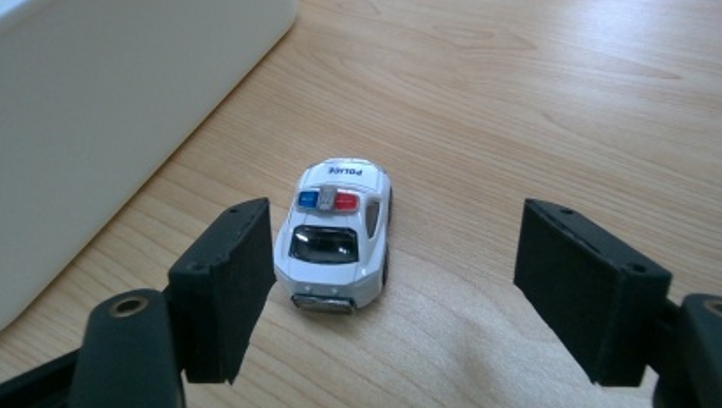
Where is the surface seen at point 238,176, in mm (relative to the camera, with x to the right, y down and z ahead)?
(-60, -13, 187)

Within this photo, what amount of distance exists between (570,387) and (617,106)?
0.454 feet

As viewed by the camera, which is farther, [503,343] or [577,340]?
[503,343]

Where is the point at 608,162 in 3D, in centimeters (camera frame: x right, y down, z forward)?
(11.2, -1.9, 17.2)

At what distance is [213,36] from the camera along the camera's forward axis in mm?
185

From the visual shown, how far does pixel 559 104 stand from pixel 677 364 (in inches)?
6.22

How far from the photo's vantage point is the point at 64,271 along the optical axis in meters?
0.169

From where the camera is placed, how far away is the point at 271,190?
18.1 centimetres

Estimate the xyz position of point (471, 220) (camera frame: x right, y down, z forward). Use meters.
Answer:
(0.047, 0.007, 0.163)

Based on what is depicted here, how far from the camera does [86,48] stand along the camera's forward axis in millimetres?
132

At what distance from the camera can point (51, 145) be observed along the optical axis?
137 millimetres

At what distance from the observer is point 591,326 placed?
7.4cm

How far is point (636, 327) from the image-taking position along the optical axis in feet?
0.225

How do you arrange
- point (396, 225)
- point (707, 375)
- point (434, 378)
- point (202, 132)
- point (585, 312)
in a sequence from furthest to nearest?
1. point (202, 132)
2. point (396, 225)
3. point (434, 378)
4. point (585, 312)
5. point (707, 375)

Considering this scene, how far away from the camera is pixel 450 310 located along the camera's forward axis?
14.4 centimetres

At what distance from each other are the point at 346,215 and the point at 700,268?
0.135m

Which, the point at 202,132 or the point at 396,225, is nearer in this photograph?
the point at 396,225

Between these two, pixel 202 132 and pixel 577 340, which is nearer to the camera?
pixel 577 340

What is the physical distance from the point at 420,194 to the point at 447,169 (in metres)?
0.018

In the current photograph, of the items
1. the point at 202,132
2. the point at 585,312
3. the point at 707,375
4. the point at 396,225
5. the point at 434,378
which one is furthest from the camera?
the point at 202,132

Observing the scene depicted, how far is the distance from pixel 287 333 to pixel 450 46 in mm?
181

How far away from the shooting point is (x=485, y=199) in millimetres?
168

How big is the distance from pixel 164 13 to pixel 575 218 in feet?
0.547
